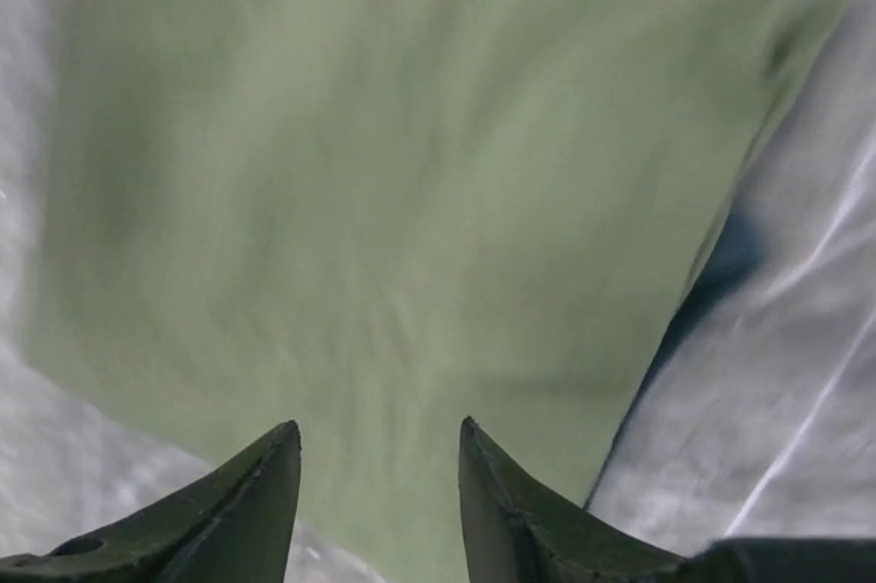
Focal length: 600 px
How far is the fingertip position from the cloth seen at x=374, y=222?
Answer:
11.1cm.
